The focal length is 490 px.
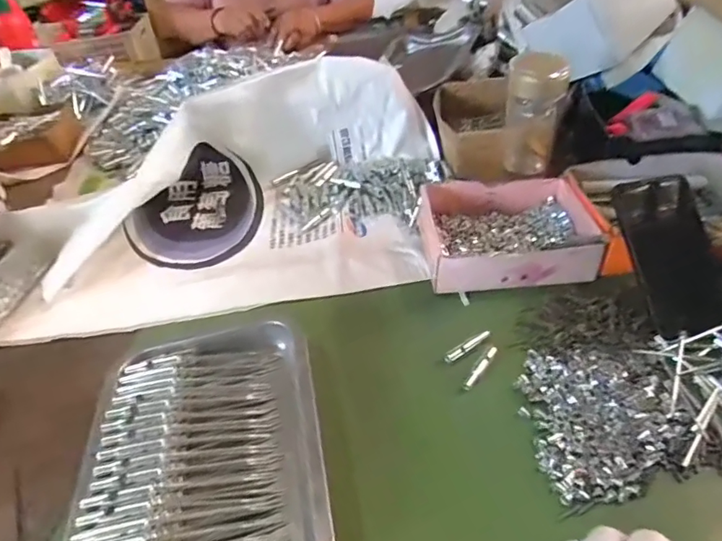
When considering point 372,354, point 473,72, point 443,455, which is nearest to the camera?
point 443,455

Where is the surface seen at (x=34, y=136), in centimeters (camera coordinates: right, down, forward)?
(-56.5, -23.2, 85.4)

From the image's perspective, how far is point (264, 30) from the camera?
1.101m

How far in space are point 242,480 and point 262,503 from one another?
0.026 meters

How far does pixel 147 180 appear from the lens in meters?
0.619

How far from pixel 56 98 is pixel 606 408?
1096 millimetres

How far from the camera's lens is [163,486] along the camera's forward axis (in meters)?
0.374

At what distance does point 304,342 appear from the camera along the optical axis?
46.1cm

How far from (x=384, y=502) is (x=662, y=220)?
0.384 meters

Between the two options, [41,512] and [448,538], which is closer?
[448,538]

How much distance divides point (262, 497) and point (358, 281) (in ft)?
0.823

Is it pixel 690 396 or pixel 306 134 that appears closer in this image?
pixel 690 396

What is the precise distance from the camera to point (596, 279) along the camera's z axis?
0.529 m

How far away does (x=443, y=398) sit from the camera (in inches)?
17.56

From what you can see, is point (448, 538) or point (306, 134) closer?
point (448, 538)

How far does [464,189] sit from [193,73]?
0.518 metres

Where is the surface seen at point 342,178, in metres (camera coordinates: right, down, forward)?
(-0.027, -0.135, 0.723)

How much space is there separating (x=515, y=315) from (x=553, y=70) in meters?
0.268

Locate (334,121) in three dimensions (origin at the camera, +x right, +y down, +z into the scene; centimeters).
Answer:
(-4.0, -22.1, 72.9)

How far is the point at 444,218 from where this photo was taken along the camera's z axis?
0.597 m

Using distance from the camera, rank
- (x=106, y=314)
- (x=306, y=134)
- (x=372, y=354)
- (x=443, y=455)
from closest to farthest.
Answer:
(x=443, y=455) < (x=372, y=354) < (x=106, y=314) < (x=306, y=134)

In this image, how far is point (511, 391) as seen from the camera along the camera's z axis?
44.2 centimetres

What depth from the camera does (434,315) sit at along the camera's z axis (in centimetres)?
51.5
